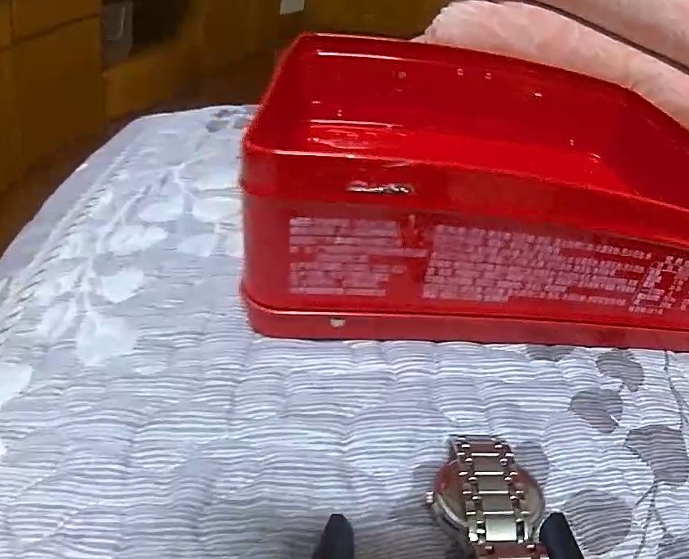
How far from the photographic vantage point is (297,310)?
16.8 cm

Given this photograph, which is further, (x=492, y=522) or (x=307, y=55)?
(x=307, y=55)

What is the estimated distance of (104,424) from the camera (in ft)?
0.464

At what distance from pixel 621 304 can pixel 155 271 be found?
0.615 ft

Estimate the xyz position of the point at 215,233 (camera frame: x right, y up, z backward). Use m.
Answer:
(-0.060, 0.023, -0.229)

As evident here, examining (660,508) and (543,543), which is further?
(660,508)

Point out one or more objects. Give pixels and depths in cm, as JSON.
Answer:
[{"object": "bedspread", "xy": [119, 430], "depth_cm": 14.0}]

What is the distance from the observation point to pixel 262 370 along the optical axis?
0.538ft

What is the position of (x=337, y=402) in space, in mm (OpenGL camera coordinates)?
(-3, -38, -154)

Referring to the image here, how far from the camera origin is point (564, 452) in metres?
0.141

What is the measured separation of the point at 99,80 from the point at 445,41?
1255mm

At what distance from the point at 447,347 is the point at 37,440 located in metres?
0.147

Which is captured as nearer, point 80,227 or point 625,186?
point 80,227

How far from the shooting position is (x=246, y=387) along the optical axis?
0.158m

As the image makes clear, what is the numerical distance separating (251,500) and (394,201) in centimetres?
9.3

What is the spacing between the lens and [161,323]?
7.04 inches

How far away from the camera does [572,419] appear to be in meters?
0.152

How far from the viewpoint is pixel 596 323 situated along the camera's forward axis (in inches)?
6.83
